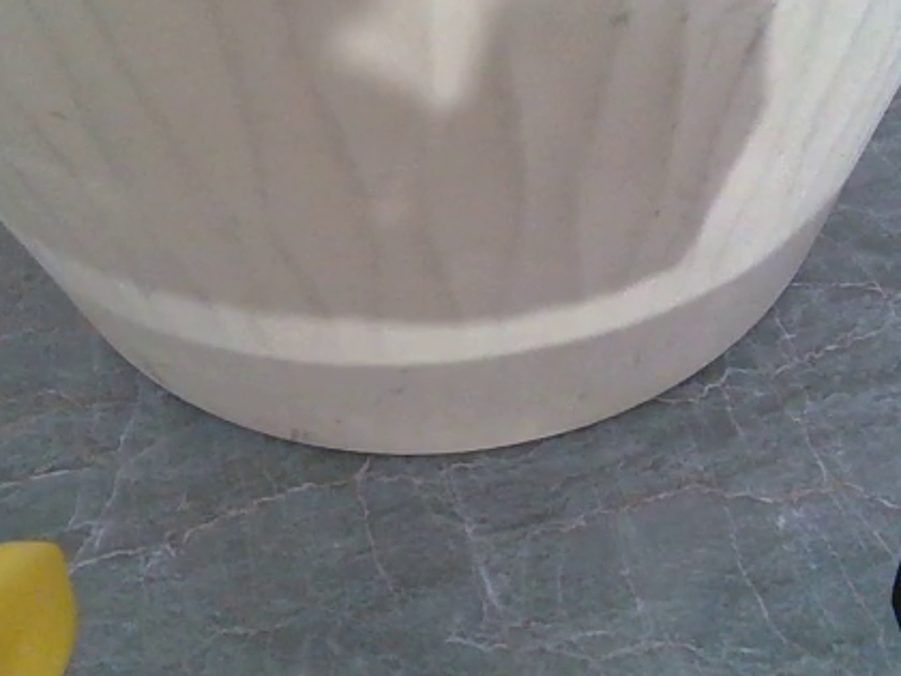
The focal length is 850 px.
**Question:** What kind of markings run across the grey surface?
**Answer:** Thin, pale, branching veins run across it, like those in natural stone.

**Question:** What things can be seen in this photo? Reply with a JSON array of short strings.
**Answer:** ["large pale wooden object with a curved edge", "grey stone-look surface", "yellow object with a rounded tip", "small piece of a black object"]

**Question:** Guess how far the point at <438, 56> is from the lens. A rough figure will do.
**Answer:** 0.09 metres

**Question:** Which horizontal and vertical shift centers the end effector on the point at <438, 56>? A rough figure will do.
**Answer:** Left 0.00 metres, up 0.05 metres

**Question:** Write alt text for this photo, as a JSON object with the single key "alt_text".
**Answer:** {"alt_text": "Close view of a large pale wooden object with a rounded edge on a grey stone-look surface, partly in shadow, with a yellow tip at the lower left."}

